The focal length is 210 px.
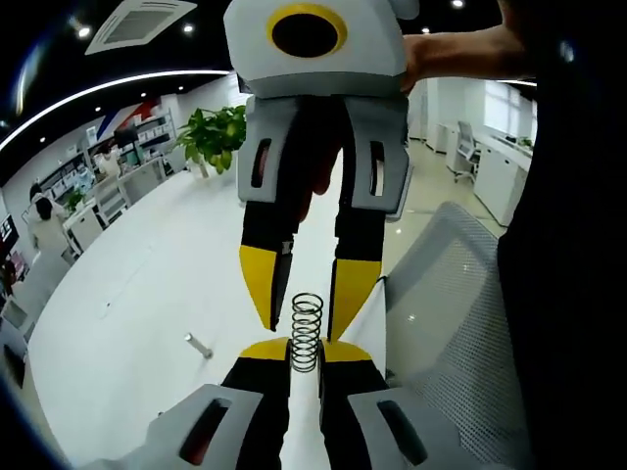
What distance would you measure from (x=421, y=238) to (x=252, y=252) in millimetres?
251

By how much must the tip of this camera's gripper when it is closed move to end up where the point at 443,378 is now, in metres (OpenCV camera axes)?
(0.159, 0.103, 0.055)

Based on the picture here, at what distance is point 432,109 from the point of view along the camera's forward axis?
3.23 meters

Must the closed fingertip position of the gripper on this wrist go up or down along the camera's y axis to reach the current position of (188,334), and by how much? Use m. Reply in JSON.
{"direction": "down", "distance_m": 0.054}

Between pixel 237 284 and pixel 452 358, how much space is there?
351mm

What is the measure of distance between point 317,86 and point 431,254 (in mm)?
254

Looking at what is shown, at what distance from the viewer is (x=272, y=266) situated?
0.10 meters

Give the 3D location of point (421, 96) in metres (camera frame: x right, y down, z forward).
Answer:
(2.784, -3.636, 3.552)

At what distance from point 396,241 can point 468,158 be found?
1863 millimetres

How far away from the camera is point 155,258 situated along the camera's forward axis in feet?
1.42

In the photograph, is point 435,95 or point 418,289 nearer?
point 418,289

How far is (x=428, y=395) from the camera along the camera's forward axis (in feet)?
0.55

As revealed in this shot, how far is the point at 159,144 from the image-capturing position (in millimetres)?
4438

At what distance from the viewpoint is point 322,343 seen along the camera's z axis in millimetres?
100

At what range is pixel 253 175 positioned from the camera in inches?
3.86

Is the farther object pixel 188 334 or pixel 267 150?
pixel 188 334

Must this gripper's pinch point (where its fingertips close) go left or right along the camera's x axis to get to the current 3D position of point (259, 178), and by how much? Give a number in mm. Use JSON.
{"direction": "left", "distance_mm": 29}

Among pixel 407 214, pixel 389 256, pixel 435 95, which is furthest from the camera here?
pixel 435 95

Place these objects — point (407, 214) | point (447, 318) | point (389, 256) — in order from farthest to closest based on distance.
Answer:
point (407, 214) → point (389, 256) → point (447, 318)

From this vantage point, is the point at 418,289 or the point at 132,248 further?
the point at 132,248

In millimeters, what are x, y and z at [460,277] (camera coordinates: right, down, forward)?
(186, 41, 200)

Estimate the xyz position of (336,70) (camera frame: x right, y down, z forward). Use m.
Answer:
(0.012, -0.074, 0.065)

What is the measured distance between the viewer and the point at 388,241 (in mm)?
1673

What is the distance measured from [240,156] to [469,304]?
266 mm

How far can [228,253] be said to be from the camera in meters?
0.42

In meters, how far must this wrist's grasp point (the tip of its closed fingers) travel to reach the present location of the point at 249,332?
0.19

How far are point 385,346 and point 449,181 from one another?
10.537 feet
